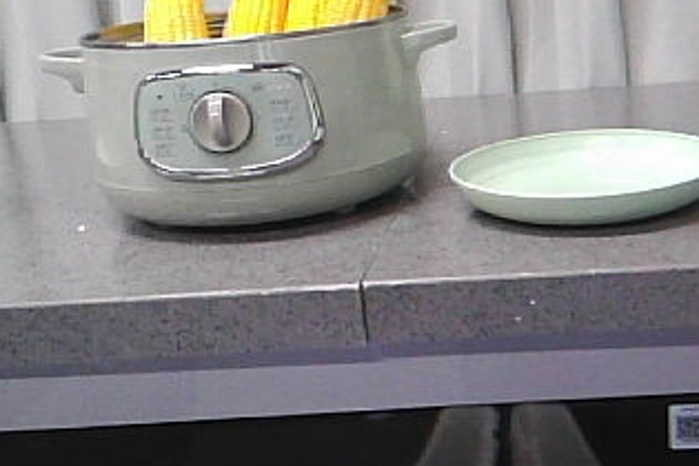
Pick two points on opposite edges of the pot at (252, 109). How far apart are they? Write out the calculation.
Actual size ≈ 12.2 cm
Opposite edges: (248, 36), (259, 220)
Size in pixels = √((259 − 248)² + (220 − 36)²) = 184 px
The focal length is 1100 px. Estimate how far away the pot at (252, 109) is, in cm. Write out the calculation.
Distance from the camera = focal length × actual size / size in pixels = 1100 × 12.2 / 184 = 72.9 cm
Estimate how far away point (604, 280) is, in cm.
63.9
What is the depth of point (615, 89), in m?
1.226
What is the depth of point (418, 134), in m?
0.823
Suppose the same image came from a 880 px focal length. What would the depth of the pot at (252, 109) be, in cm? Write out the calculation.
Distance from the camera = focal length × actual size / size in pixels = 880 × 12.2 / 184 = 58.3 cm
